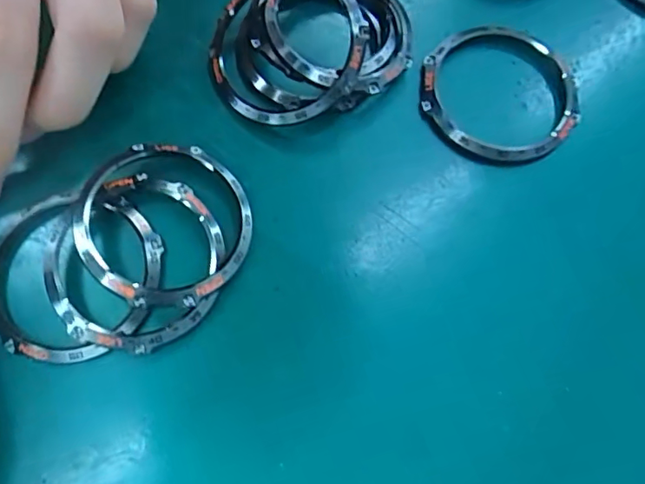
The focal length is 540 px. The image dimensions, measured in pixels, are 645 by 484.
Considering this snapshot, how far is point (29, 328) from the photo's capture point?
13.7 cm

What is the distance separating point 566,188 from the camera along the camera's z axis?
30.1cm

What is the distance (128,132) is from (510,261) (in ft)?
0.921

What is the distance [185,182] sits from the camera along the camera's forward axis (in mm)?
150

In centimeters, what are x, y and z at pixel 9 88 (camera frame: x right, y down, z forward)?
(-7.9, -3.9, 12.5)

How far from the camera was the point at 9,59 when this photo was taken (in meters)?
0.122

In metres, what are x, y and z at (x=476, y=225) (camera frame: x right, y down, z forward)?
(0.106, -0.013, 0.387)

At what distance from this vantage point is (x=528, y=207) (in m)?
0.339

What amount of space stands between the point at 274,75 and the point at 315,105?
20mm

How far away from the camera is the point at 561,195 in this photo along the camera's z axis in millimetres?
306

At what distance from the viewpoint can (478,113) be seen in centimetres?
19.5

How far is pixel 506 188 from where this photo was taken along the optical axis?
1.174ft

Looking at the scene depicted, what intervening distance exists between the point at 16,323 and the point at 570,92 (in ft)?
0.576

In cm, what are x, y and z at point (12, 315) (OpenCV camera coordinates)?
(-8.3, 2.0, 13.7)

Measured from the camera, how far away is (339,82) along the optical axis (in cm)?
15.2
